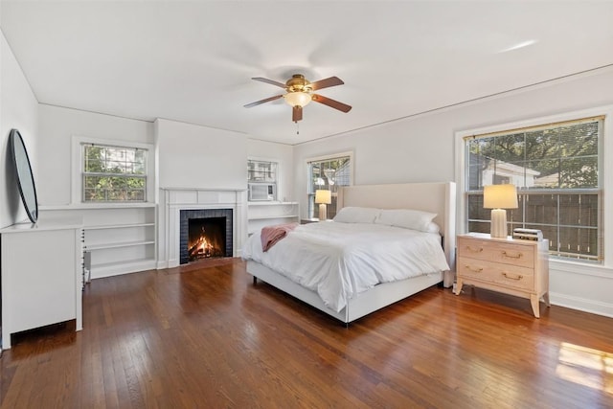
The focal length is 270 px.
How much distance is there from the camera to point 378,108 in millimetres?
3998

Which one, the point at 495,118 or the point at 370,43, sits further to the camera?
the point at 495,118

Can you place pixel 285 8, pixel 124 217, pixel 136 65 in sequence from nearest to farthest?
pixel 285 8 < pixel 136 65 < pixel 124 217

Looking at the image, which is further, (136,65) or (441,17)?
(136,65)

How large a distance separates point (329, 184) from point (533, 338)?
4.24m

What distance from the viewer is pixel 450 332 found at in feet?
7.84

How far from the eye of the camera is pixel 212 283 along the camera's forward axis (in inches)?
148

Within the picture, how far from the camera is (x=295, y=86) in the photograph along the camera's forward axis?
2.77 meters

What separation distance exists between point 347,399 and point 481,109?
12.4 ft

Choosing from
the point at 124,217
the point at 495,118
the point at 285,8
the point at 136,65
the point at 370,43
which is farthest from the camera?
the point at 124,217

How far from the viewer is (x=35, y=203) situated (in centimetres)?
310

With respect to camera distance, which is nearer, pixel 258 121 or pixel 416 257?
pixel 416 257

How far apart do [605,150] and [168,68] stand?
4530 mm

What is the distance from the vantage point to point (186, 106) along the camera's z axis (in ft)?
12.9

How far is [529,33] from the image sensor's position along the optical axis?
215 cm

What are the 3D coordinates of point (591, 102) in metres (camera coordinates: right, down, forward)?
(2.99, -1.08, 2.84)

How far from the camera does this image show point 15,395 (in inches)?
63.5

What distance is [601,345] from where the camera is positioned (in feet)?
7.16

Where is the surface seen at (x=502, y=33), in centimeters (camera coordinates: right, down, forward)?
(155, -136, 214)

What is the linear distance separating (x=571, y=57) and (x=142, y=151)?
18.9 feet

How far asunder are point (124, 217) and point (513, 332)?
533 cm

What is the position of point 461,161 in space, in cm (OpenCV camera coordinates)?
(218, -61, 381)

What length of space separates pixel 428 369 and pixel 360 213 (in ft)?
9.25
